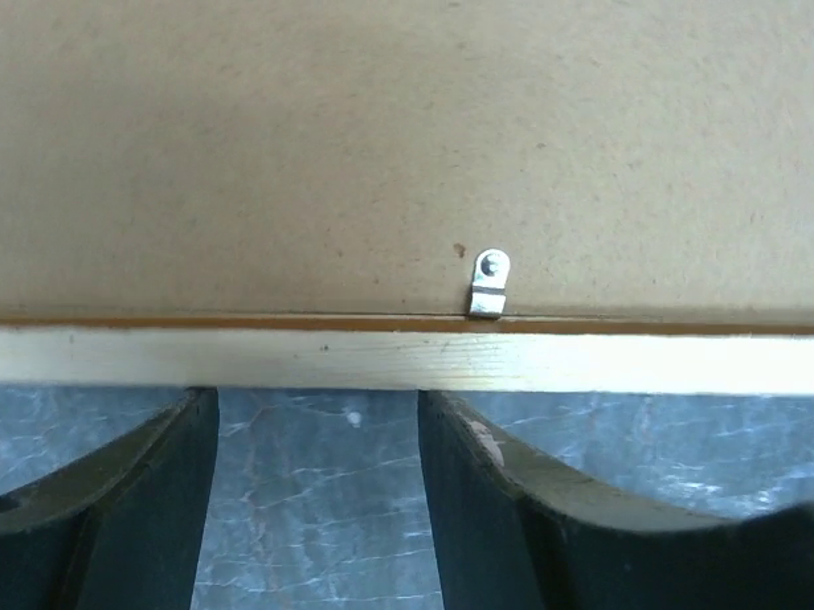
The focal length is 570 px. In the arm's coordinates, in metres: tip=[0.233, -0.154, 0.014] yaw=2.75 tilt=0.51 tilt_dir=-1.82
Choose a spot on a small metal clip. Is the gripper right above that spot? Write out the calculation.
Small metal clip: at (490, 267)
Where the gripper would land: (315, 390)
Error right in the picture ~ 0.043 m
Error up in the picture ~ 0.032 m
Picture right, in the arm's axes = (cos(yaw), sin(yaw)) = (cos(2.75), sin(2.75)) = (-0.924, 0.382)
Picture up, in the arm's axes = (-sin(yaw), cos(yaw)) = (-0.382, -0.924)
Move = error right * picture right + error up * picture up = 0.043 * (-0.924, 0.382) + 0.032 * (-0.382, -0.924) = (-0.052, -0.013) m
Goal = tip + move = (0.233, -0.154) + (-0.052, -0.013) = (0.181, -0.167) m
Length of the move = sqrt((-0.052)**2 + (-0.013)**2) = 0.054 m
Lined up (within 0.02 m)? 0.054 >= 0.02, so no
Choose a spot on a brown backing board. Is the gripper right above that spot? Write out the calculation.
Brown backing board: at (85, 155)
Where the gripper would land: (315, 390)
Error right in the picture ~ -0.055 m
Error up in the picture ~ 0.059 m
Picture right, in the arm's axes = (cos(yaw), sin(yaw)) = (cos(2.75), sin(2.75)) = (-0.924, 0.382)
Picture up, in the arm's axes = (-sin(yaw), cos(yaw)) = (-0.382, -0.924)
Move = error right * picture right + error up * picture up = -0.055 * (-0.924, 0.382) + 0.059 * (-0.382, -0.924) = (0.028, -0.076) m
Goal = tip + move = (0.233, -0.154) + (0.028, -0.076) = (0.261, -0.230) m
Length of the move = sqrt(0.028**2 + (-0.076)**2) = 0.081 m
Lined up (within 0.02 m)? 0.081 >= 0.02, so no
